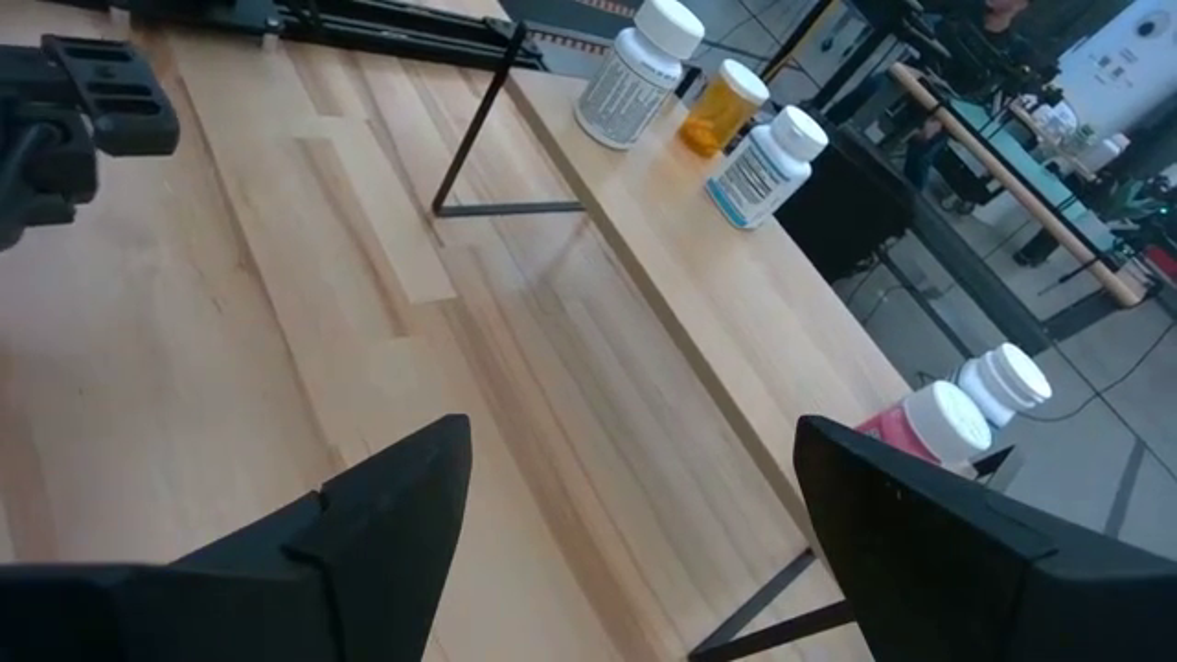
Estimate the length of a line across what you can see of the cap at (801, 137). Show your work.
True size ~ 3.8 cm
Endpoints: (778, 114), (817, 153)
Size in pixels = sqrt((817 - 778)**2 + (153 - 114)**2) = 55 px
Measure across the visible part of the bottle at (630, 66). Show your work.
True size ~ 5.0 cm
Endpoints: (609, 52), (670, 92)
Size in pixels = sqrt((670 - 609)**2 + (92 - 52)**2) = 73 px
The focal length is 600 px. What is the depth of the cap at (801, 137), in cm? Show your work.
Depth = focal length * true size / size in pixels = 600 * 3.8 / 55 = 41.5 cm
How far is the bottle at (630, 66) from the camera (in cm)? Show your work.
Depth = focal length * true size / size in pixels = 600 * 5.0 / 73 = 41.1 cm
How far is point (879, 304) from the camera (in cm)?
267.3
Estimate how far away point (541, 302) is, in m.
0.519
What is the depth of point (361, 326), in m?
0.412
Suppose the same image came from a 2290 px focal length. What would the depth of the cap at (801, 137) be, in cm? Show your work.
Depth = focal length * true size / size in pixels = 2290 * 3.8 / 55 = 158.2 cm
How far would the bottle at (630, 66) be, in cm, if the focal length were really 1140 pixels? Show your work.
Depth = focal length * true size / size in pixels = 1140 * 5.0 / 73 = 78.1 cm
